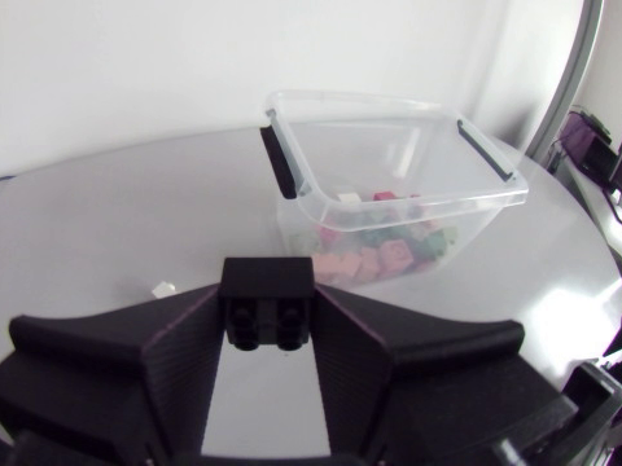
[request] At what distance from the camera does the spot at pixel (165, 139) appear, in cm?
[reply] 49.7
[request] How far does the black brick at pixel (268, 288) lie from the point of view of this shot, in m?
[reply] 0.091
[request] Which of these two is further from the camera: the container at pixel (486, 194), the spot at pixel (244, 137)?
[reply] spot at pixel (244, 137)
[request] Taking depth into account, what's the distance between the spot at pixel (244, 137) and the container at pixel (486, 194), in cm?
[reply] 44.3
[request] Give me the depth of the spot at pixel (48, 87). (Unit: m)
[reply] 0.299
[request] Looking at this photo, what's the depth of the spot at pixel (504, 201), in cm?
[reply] 25.9
